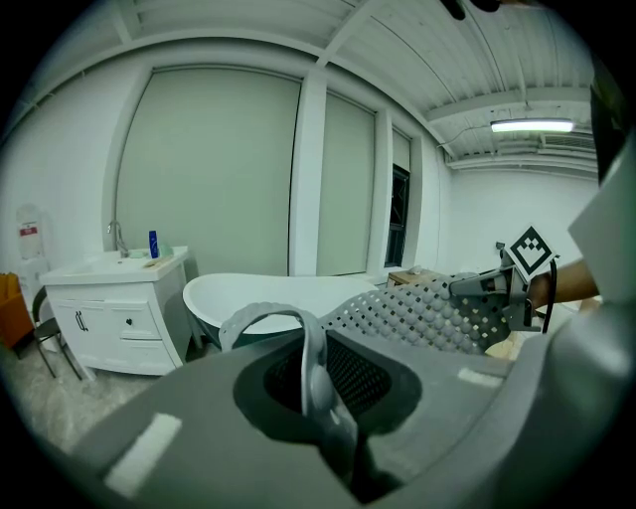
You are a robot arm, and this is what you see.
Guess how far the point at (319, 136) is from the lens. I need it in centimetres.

The point at (319, 136) lies at roughly 108.4 cm from the camera.

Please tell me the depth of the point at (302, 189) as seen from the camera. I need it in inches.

In camera coordinates, the point at (302, 189) has a depth of 44.6 in.

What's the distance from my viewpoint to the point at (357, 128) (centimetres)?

The distance between the lens and the point at (357, 128) is 133.1 cm.

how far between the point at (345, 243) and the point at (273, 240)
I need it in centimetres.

The direct distance between the point at (345, 243) and the point at (273, 240) works out to 73.0 cm.

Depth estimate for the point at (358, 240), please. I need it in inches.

Seen from the camera, the point at (358, 240) lies at a depth of 64.3 in.

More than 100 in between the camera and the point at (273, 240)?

No

